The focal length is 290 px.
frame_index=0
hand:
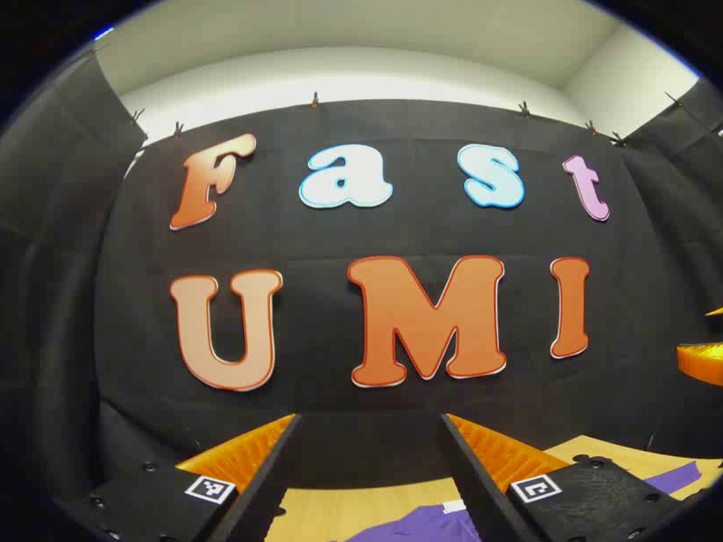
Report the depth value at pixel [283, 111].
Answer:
Approximately 773 millimetres
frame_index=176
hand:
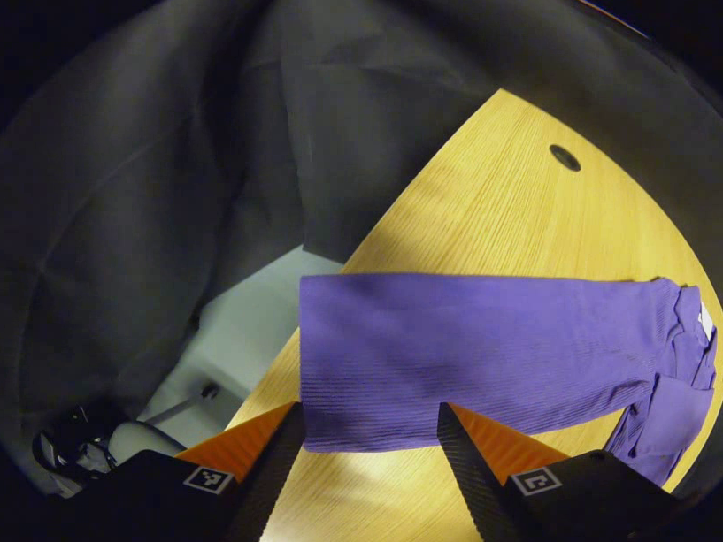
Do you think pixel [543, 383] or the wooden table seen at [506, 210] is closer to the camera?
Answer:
Pixel [543, 383]
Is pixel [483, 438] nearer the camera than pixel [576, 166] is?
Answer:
Yes
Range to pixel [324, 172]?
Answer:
Approximately 675 millimetres
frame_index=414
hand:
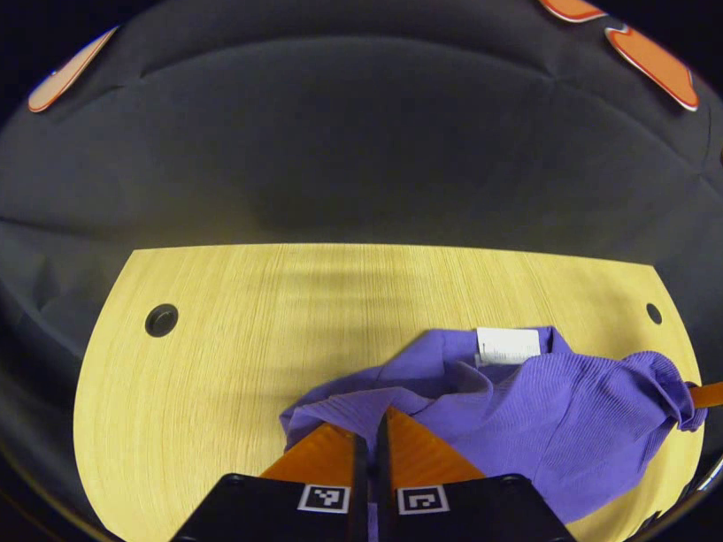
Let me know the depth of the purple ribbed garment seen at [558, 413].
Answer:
Approximately 213 millimetres
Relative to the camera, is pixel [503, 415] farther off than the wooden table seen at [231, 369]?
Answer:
No
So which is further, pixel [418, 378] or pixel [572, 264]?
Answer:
Pixel [572, 264]
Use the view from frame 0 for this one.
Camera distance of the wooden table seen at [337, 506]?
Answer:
Approximately 492 millimetres
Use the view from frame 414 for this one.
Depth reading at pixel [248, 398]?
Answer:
Approximately 270 millimetres
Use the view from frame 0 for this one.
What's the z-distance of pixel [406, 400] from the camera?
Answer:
Approximately 619 millimetres
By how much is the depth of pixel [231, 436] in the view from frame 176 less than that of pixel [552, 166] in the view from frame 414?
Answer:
152 millimetres
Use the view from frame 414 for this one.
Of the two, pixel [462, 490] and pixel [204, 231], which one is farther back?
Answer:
Pixel [204, 231]
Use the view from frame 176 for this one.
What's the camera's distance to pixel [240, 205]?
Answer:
Approximately 639 millimetres
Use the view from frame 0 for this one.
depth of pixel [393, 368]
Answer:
Approximately 621 millimetres
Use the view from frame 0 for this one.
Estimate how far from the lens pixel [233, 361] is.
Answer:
Approximately 627 millimetres
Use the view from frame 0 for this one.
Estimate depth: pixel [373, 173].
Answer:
Approximately 719 millimetres
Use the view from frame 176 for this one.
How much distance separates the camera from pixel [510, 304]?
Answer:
Approximately 210 millimetres
